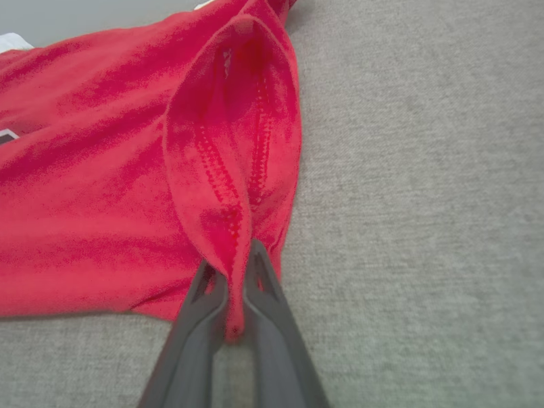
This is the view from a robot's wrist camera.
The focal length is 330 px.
**Question:** Camera distance of the point at x=404, y=159?
**Answer:** The camera is separated from the point at x=404, y=159 by 12 centimetres.

**Question:** Of the point at x=529, y=218 and the point at x=375, y=107, which has the smaller depth?
**Answer:** Of the point at x=529, y=218 and the point at x=375, y=107, nearest the camera position is the point at x=529, y=218.

**Question:** Compute the depth of the point at x=513, y=234 in camera coordinates.
**Answer:** The point at x=513, y=234 appears at a camera distance of 10 centimetres.

**Question:** Which is closest to the camera between the point at x=485, y=174 and the point at x=530, y=406?
**Answer:** Of the point at x=485, y=174 and the point at x=530, y=406, the camera is closer to the point at x=530, y=406.

